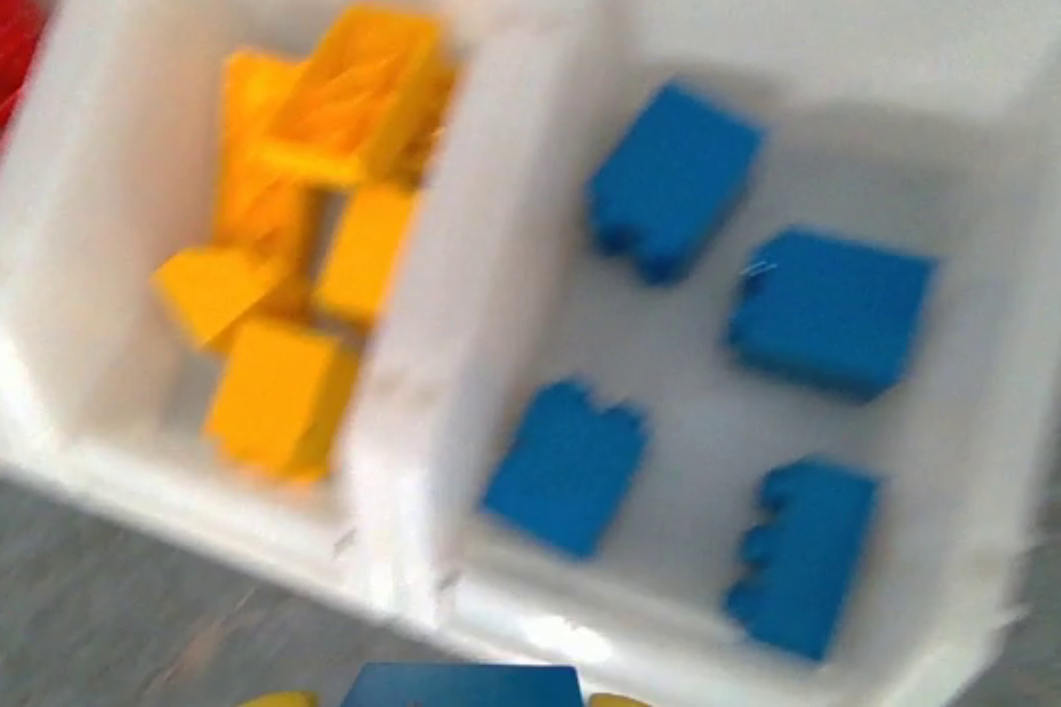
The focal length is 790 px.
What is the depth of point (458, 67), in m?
0.241
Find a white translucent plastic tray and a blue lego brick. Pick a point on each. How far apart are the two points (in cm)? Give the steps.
White translucent plastic tray: pixel (927, 95), depth ≈ 19.6 cm
Blue lego brick: pixel (677, 172), depth ≈ 21.0 cm
Offset in the image plane ≈ 6.1 cm
Depth offset = 21.0 − 19.6 = 1.4 cm
Total distance = √(offset in the image plane² + depth offset²) = √(6.1² + 1.4²) = 6.3 cm
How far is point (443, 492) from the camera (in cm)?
18.3
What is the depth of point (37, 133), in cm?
20.8
